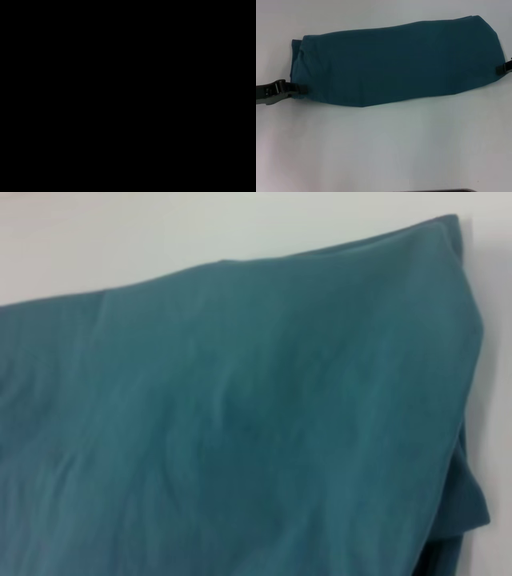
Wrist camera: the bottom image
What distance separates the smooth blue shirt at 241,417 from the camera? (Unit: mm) It's roughly 280 mm from the lens.
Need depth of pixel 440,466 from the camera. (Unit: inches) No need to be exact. Estimated at 9 in.
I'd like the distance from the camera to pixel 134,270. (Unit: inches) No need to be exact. Looks like 17 in.
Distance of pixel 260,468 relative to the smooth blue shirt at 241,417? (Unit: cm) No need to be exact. They're about 3 cm apart.
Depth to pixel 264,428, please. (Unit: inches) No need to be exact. The depth is 11 in.
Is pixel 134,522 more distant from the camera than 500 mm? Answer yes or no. no
